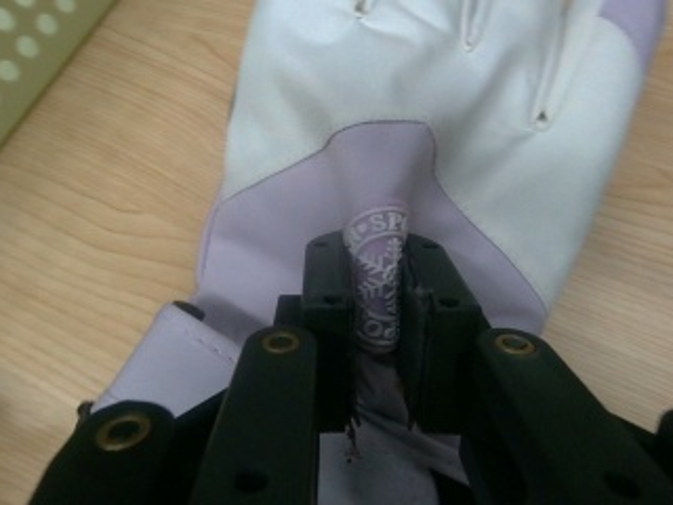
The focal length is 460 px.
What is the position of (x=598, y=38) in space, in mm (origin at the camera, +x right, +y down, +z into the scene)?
(75, -61, 132)

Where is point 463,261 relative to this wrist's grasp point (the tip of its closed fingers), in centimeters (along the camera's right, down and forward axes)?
(3.2, -0.4, 2.5)

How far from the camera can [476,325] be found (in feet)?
0.25

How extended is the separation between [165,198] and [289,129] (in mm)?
97

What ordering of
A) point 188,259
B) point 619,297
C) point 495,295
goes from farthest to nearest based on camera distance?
1. point 188,259
2. point 619,297
3. point 495,295

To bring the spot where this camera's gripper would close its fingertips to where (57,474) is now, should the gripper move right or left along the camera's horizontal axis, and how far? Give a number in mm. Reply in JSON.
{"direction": "left", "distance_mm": 37}

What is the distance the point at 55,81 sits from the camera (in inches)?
8.96

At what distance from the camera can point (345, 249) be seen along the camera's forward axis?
10.5 centimetres

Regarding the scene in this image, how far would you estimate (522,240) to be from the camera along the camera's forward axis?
14.0 cm

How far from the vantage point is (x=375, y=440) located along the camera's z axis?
0.09m

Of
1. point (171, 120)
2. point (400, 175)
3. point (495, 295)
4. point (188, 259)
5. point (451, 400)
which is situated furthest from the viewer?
point (171, 120)

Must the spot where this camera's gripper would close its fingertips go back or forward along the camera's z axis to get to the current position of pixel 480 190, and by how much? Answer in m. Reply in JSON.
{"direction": "forward", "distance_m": 0.022}

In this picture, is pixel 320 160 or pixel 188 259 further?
pixel 188 259

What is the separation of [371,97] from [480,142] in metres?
0.04

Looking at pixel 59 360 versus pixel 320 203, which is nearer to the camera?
pixel 320 203

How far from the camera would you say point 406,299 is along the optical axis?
9.0 cm

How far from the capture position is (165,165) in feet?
0.67

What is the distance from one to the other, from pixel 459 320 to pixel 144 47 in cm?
22.7

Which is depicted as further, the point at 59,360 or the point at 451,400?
the point at 59,360

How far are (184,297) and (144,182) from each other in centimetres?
6.0

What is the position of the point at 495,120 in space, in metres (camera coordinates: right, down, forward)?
(0.045, -0.038, 0.131)

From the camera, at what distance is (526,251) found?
0.464 ft

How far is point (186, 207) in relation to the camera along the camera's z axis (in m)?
0.20

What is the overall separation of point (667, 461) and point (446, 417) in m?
0.03

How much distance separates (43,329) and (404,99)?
0.546ft

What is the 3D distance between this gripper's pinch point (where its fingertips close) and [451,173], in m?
0.04

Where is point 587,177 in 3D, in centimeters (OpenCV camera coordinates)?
(7.7, -2.3, 14.1)
